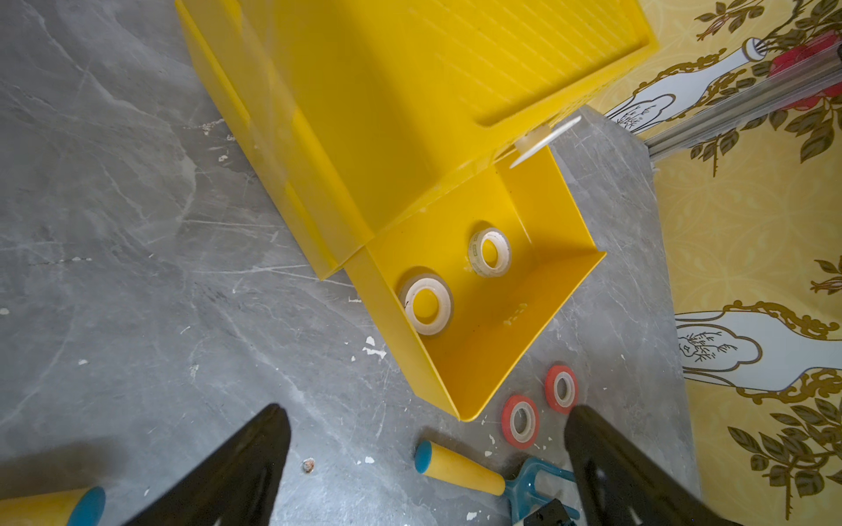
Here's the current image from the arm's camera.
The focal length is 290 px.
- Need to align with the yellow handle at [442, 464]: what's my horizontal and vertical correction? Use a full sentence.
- For a straight-on approach to the yellow handle at [442, 464], shift the end effector 0.7 inches right and 7.6 inches down.
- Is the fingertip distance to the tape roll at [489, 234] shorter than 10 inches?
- yes
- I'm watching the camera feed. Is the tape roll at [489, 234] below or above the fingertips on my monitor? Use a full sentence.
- In the image, the tape roll at [489, 234] is above the fingertips.
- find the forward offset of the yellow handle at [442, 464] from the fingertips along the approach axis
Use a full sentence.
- The axial distance from the jaws to the yellow handle at [442, 464] is 3.8 inches.
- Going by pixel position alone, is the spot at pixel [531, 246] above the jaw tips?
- Yes.
